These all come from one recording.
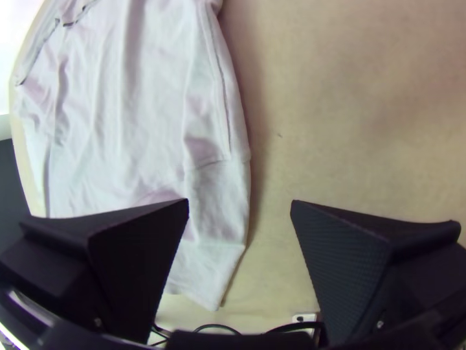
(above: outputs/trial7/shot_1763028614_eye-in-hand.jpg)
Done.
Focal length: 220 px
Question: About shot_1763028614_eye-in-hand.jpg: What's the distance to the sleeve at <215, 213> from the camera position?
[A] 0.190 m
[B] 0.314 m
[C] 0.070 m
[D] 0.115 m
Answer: [A]

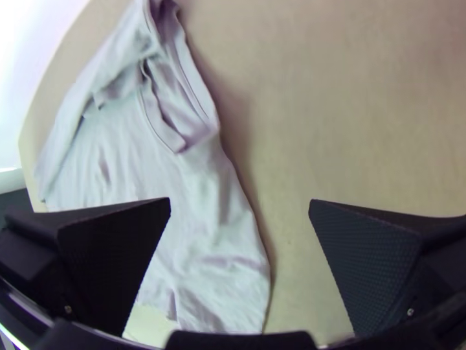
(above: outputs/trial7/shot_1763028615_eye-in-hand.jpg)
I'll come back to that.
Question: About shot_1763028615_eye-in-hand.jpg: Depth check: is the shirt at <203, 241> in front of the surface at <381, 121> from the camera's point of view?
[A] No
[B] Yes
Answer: [A]

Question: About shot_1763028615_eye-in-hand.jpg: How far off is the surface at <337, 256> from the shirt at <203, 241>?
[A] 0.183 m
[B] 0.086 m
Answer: [A]

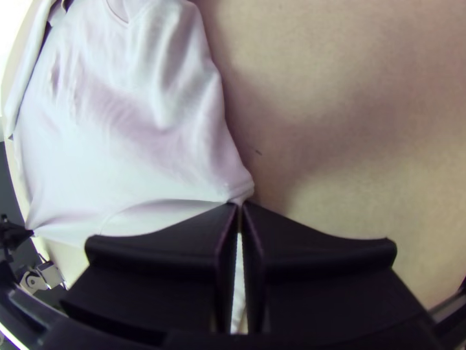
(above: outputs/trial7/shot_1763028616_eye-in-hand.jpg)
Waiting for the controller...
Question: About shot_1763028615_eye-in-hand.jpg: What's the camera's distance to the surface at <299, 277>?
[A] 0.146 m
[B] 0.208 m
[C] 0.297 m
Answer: [B]

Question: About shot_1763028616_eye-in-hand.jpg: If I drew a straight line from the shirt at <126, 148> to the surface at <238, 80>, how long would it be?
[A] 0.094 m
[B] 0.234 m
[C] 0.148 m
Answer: [A]

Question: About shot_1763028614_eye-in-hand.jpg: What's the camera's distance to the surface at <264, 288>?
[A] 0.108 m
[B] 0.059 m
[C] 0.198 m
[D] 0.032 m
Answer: [C]

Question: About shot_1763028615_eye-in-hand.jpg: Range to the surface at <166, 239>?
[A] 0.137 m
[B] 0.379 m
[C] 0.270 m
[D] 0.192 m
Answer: [C]

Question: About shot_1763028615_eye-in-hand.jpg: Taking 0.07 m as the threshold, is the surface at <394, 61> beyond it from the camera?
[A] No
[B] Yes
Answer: [B]

